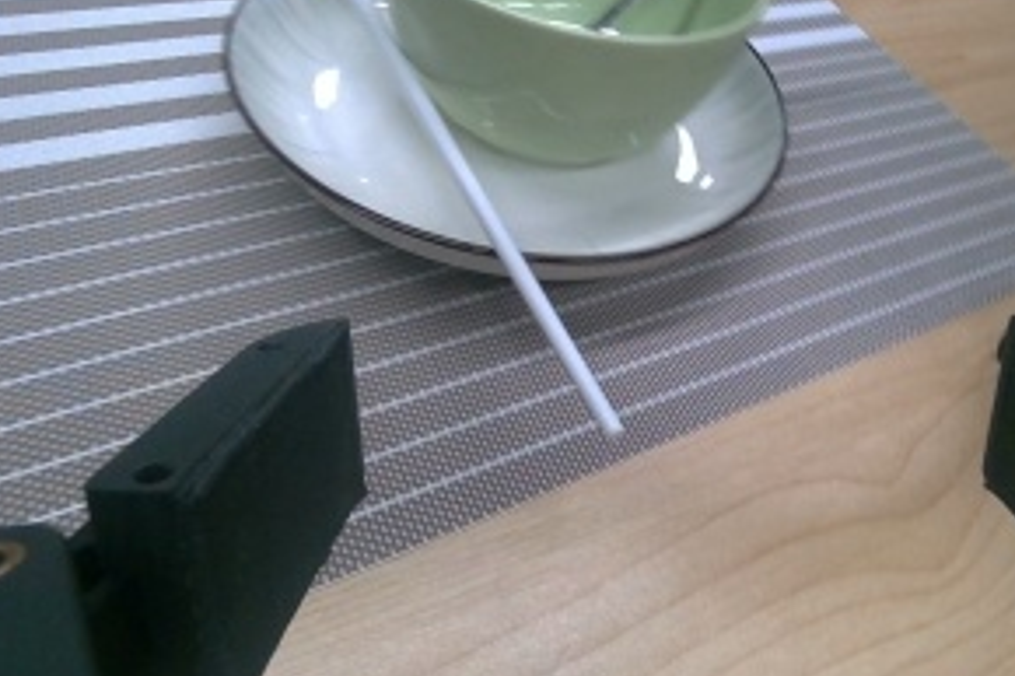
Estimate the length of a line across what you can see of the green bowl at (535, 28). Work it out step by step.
Physical size ≈ 10.0 cm
Edge pixels: (397, 28), (754, 28)
Size in the image = 754 - 397 = 357 px
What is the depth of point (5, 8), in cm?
26.0
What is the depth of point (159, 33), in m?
0.268
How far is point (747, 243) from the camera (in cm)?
26.3
